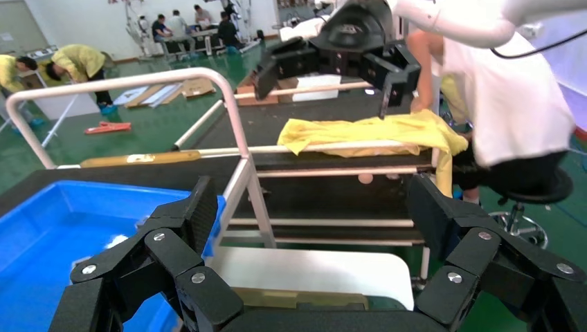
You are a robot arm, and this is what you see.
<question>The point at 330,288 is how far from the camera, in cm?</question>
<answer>69.6cm.</answer>
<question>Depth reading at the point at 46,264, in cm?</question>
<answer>50.3cm.</answer>
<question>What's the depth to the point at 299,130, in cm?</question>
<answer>123.7cm.</answer>
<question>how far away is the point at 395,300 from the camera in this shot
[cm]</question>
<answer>66.8cm.</answer>
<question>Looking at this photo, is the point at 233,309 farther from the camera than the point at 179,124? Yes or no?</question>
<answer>No.</answer>
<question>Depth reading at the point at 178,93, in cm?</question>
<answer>437.6cm.</answer>
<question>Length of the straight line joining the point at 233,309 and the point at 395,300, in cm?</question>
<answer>68.8cm.</answer>
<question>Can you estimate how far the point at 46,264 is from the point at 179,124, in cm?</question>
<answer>319.6cm.</answer>
